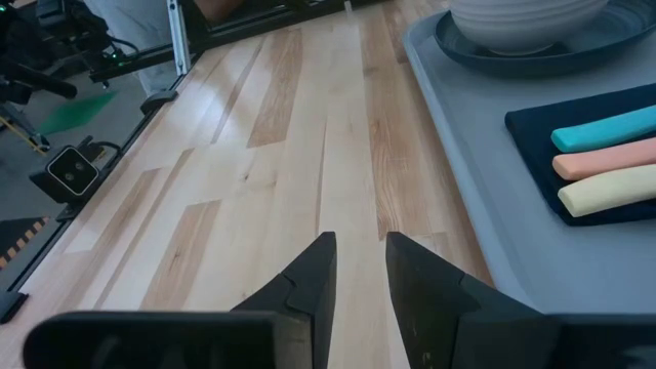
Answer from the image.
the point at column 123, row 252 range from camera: 11 inches
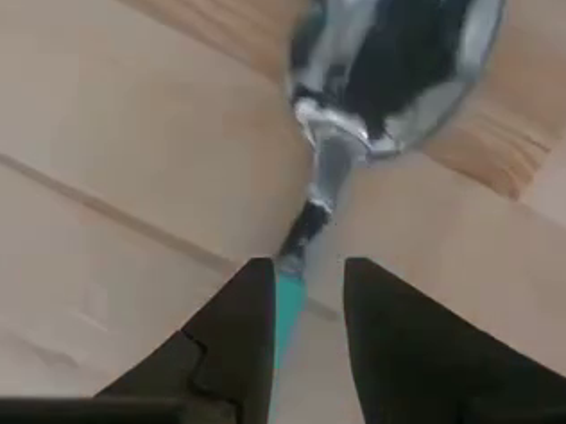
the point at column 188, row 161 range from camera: 5 inches
